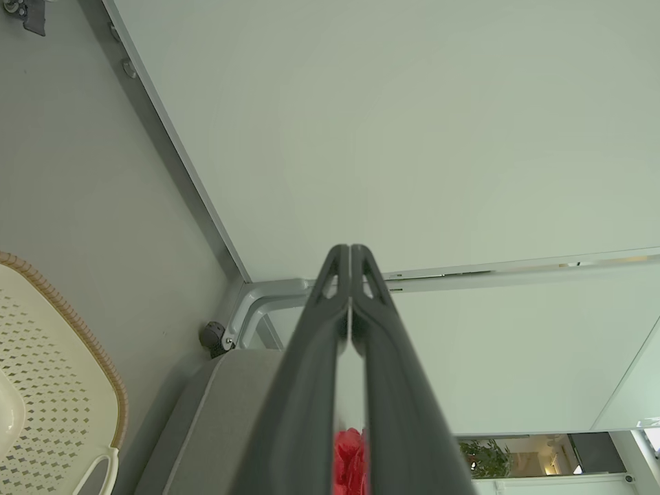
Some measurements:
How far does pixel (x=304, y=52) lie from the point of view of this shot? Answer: ~567 millimetres.
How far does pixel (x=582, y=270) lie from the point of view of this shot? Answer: ~812 millimetres.
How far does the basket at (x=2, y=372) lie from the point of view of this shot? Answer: ~409 millimetres.
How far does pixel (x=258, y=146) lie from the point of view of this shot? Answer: ~690 millimetres.
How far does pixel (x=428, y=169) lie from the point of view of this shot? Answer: ~686 millimetres.
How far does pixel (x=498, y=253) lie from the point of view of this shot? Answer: ~813 millimetres.
